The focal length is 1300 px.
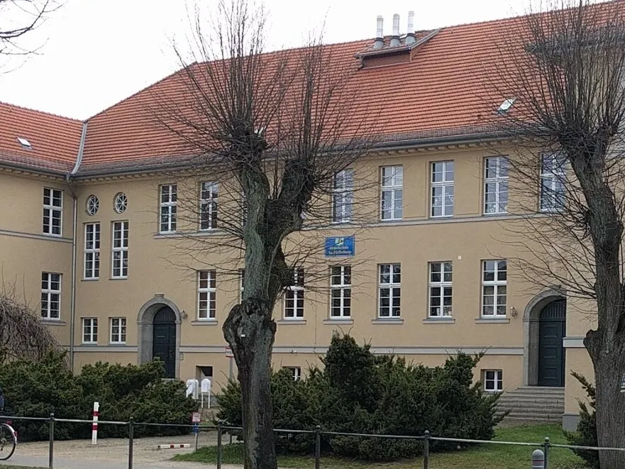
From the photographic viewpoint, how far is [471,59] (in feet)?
128

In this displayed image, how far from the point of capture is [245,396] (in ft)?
57.9

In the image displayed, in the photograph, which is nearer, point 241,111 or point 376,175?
point 241,111

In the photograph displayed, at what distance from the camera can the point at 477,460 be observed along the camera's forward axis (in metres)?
22.0

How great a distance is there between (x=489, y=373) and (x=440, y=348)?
168 cm

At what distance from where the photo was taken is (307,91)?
18.6 metres

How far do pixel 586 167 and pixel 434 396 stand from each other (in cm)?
637

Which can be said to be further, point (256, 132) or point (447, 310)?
point (447, 310)

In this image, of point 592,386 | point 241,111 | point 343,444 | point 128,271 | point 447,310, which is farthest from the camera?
point 128,271

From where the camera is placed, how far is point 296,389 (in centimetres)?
2391

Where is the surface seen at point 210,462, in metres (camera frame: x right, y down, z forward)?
(-1.81, 4.07, 23.31)

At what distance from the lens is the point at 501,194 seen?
35844 mm

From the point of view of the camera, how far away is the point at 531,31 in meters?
19.1

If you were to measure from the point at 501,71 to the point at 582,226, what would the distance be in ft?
24.0

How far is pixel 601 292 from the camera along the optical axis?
62.3 feet

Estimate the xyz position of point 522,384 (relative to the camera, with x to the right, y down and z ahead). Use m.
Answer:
(5.70, 4.08, 34.97)

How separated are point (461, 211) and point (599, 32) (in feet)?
59.4

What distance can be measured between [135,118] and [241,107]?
97.6 feet

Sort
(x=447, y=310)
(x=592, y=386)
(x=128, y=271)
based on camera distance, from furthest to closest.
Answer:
1. (x=128, y=271)
2. (x=447, y=310)
3. (x=592, y=386)

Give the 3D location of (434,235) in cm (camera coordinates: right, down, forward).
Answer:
(351, 2, 3728)

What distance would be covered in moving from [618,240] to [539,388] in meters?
16.3

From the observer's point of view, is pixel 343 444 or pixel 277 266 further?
pixel 343 444

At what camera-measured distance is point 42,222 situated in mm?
46064
